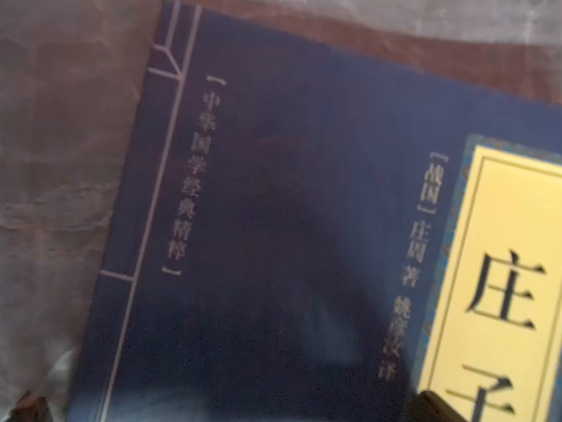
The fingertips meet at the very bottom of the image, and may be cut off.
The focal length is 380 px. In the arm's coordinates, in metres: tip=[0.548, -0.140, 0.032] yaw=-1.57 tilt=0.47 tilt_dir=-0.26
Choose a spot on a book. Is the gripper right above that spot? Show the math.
Book: at (379, 231)
Spot straight below the gripper: (228, 395)
Gap right in the image ≈ 0.041 m
Gap up in the image ≈ 0.042 m
Image right, in the arm's axes = (cos(yaw), sin(yaw)) = (cos(-1.57), sin(-1.57)) = (0.001, -1.000)
Image up, in the arm's axes = (-sin(yaw), cos(yaw)) = (1.000, 0.001)
Move = gap right · image right + gap up · image up = 0.041 · (0.001, -1.000) + 0.042 · (1.000, 0.001) = (0.042, -0.041) m
Goal = tip + move = (0.548, -0.140) + (0.042, -0.041) = (0.590, -0.181) m
Length of the move = √(0.042² + (-0.041)²) = 0.059 m
Lined up (within 0.02 m)? 0.059 ≥ 0.02, so no
